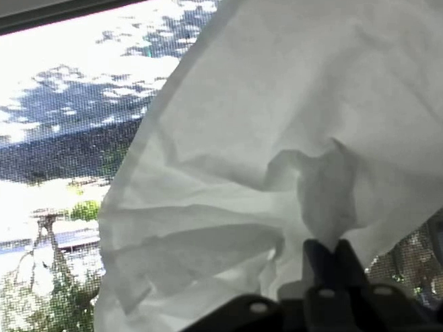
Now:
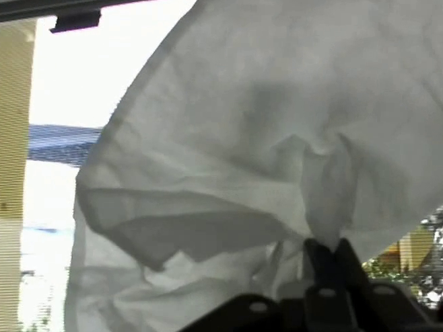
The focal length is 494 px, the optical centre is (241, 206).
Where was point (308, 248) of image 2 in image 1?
moved
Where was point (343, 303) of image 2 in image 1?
on the gripper
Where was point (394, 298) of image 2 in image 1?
on the gripper
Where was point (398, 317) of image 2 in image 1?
on the gripper
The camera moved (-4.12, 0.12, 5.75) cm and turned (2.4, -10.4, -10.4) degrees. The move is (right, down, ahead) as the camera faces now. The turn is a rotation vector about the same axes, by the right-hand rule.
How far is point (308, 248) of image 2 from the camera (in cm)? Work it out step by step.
In image 1: it moved, so can't triangulate
Depth by eye ~ 16.2 cm
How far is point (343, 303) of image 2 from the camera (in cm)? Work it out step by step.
In image 1: it moves with the camera, so can't triangulate
Depth by eye ~ 12.1 cm
